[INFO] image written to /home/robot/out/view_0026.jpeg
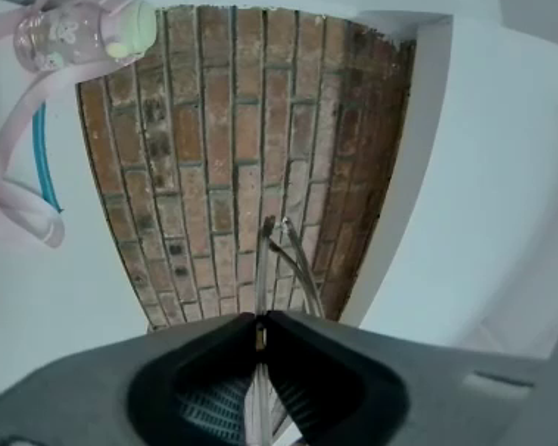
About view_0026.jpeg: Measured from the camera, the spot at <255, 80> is 0.37 m away.
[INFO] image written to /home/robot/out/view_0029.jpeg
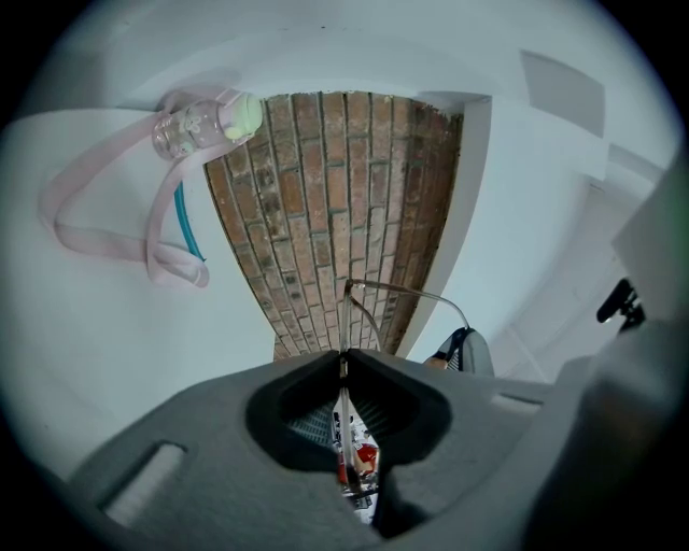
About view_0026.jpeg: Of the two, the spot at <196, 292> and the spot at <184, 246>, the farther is the spot at <196, 292>.
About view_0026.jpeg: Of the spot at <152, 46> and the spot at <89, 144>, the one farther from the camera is the spot at <89, 144>.
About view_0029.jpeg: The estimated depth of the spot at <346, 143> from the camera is 0.33 m.
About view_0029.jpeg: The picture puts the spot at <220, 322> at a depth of 0.34 m.
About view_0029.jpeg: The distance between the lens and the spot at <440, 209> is 0.50 m.
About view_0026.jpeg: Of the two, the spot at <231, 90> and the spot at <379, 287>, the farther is the spot at <379, 287>.
